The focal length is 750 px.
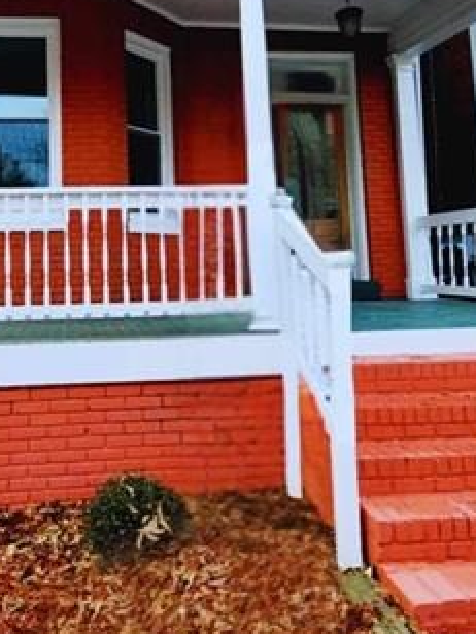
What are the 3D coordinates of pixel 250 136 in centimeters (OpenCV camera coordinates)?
(8, -133, 539)

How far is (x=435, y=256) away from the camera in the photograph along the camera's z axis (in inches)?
350

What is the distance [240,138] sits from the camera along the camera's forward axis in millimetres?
8136

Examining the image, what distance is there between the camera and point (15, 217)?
644 centimetres

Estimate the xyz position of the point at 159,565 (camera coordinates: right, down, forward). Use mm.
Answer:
(-432, 1258, 4141)

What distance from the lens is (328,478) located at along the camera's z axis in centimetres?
451

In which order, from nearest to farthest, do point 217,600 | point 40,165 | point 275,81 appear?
point 217,600 → point 40,165 → point 275,81

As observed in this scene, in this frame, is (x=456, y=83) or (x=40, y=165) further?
(x=456, y=83)

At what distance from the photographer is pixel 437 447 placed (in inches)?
181

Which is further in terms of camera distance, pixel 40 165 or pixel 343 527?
pixel 40 165

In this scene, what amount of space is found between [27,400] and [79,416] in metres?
0.36

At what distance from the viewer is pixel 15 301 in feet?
21.4

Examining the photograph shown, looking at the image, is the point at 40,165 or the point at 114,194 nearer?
the point at 114,194

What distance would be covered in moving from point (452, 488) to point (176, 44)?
540 cm

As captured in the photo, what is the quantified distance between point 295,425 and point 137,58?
422 centimetres

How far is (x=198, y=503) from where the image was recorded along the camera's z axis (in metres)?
5.00

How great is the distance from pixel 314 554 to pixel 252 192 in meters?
2.38

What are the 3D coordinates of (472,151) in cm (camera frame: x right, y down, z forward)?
(294, -216, 978)

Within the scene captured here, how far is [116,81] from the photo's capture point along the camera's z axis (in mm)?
6911

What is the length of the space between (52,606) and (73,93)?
15.3 feet

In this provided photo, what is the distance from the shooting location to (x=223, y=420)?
524cm

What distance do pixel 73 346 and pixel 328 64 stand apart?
539 cm

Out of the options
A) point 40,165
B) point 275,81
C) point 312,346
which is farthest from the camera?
point 275,81
